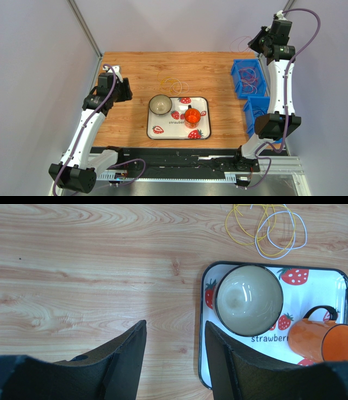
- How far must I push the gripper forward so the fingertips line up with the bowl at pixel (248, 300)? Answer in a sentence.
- The gripper's remaining advance to be level with the bowl at pixel (248, 300) is 15.9 cm.
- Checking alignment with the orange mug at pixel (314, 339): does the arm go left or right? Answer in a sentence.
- To grasp the orange mug at pixel (314, 339), the jaws have to slide right.
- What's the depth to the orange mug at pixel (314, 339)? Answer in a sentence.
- Seen from the camera, the orange mug at pixel (314, 339) lies at a depth of 33.4 cm.
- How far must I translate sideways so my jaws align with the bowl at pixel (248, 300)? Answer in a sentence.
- The side-to-side move that centers the gripper on the bowl at pixel (248, 300) is 14.8 cm to the right.
